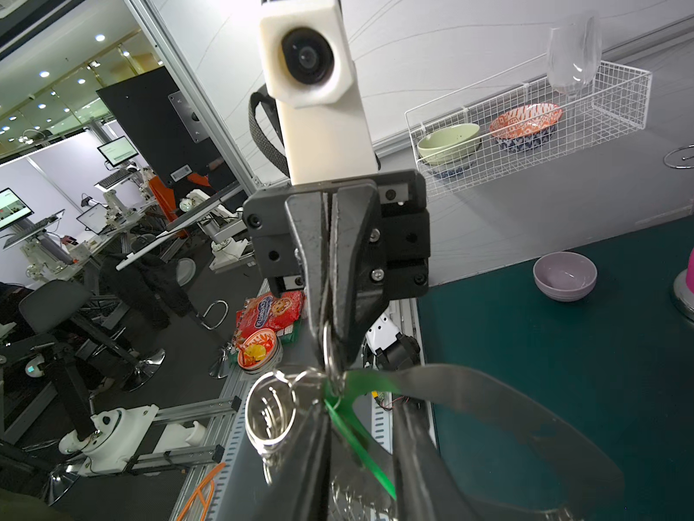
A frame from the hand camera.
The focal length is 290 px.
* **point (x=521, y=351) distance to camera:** 24 inches.
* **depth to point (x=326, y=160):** 7 inches.
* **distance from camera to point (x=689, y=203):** 27 inches.
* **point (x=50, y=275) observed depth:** 100 inches.
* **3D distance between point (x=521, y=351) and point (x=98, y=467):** 43 inches.
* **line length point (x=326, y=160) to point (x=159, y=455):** 36 inches.
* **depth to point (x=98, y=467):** 31 inches.
